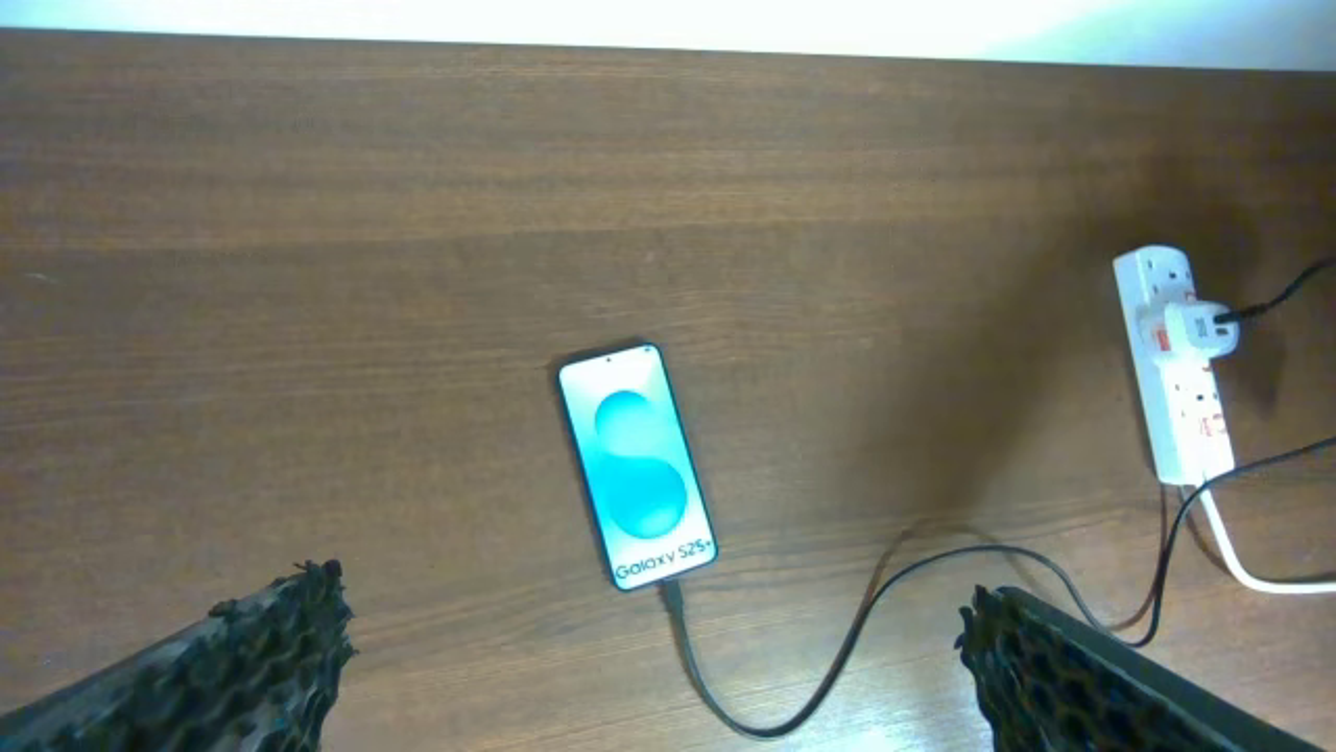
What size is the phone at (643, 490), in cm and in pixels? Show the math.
Real span ≈ 15.7 cm
Edge pixels: (603, 354), (668, 575)
Apparent span = √((668 - 603)² + (575 - 354)²) = 230 px
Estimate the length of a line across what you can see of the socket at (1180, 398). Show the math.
Real span ≈ 20.7 cm
Edge pixels: (1148, 248), (1199, 482)
Apparent span = √((1199 - 1148)² + (482 - 248)²) = 239 px
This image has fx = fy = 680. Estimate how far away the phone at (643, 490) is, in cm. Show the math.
Depth = focal length × real span / apparent span = 680 × 15.7 / 230 = 46.4 cm
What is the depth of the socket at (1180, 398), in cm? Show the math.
Depth = focal length × real span / apparent span = 680 × 20.7 / 239 = 58.9 cm
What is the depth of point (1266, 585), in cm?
59.5
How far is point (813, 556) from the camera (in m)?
0.496
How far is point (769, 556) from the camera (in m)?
0.488
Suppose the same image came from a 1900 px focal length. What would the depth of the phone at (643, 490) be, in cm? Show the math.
Depth = focal length × real span / apparent span = 1900 × 15.7 / 230 = 129.7 cm
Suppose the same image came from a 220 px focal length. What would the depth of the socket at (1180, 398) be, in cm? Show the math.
Depth = focal length × real span / apparent span = 220 × 20.7 / 239 = 19.1 cm
